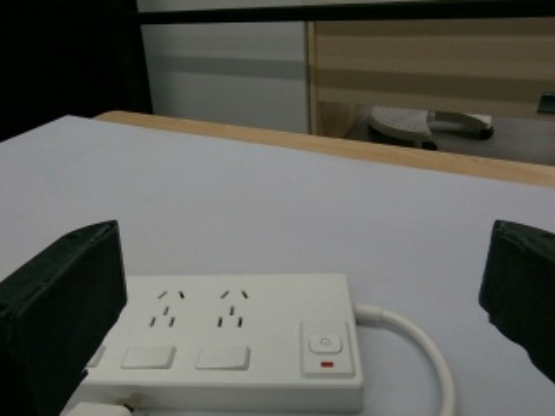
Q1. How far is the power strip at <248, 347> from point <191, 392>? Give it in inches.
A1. 1.5 in

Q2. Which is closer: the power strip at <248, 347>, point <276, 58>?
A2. the power strip at <248, 347>

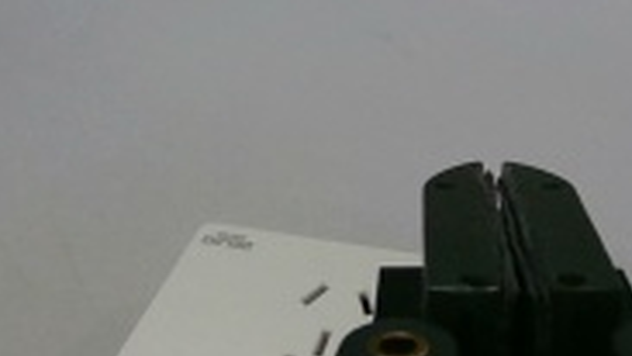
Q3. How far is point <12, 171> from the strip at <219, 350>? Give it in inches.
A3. 5.6 in

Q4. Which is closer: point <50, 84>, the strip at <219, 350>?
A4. the strip at <219, 350>

